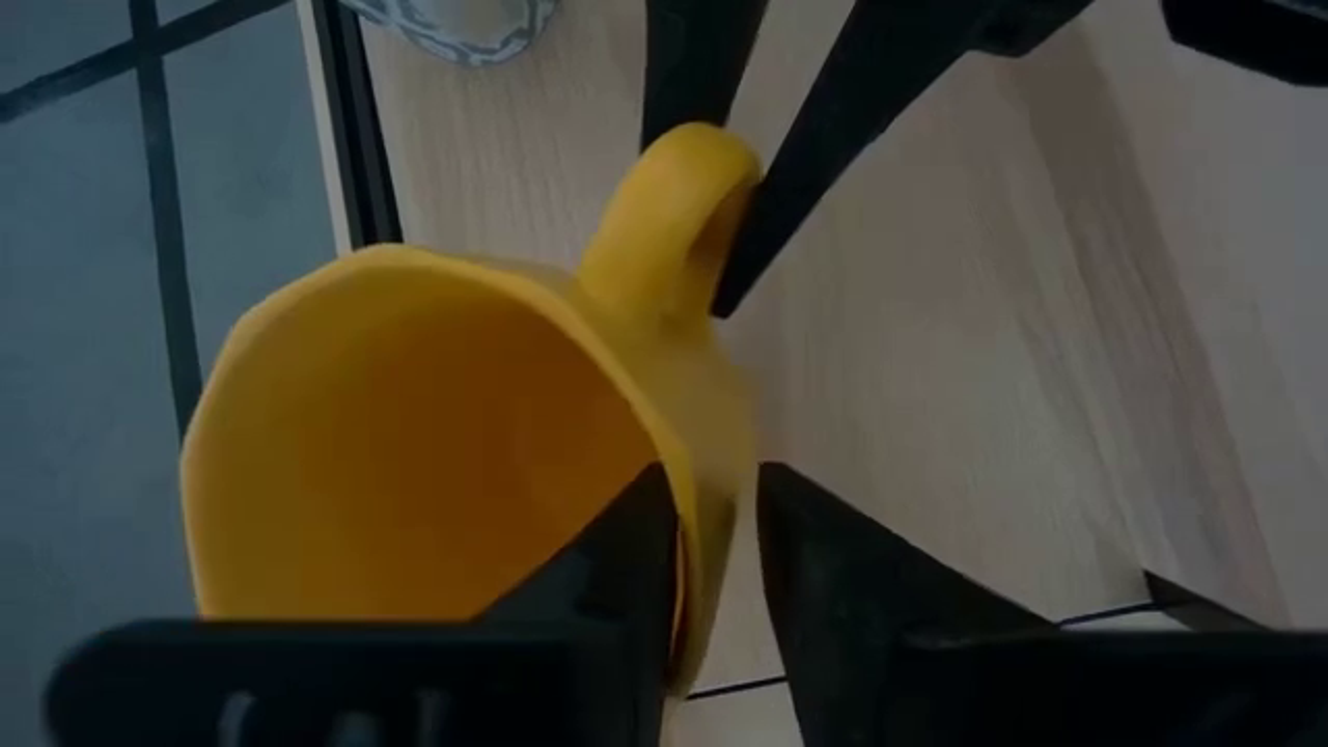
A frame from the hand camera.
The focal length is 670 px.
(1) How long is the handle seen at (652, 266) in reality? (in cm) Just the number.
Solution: 3.2
